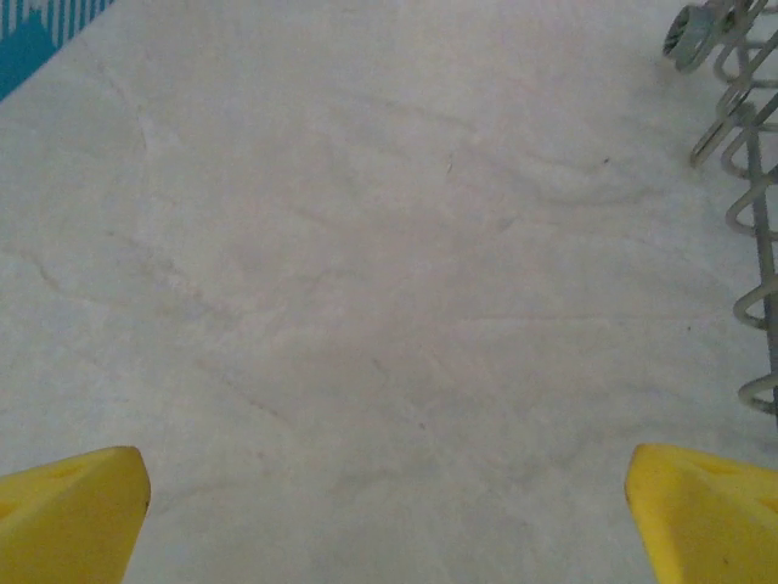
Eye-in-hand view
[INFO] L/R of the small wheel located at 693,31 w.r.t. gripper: right
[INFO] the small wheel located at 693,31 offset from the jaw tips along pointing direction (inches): 8.3
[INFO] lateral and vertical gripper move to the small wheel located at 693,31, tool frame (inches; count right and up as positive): (6.4, 3.4)
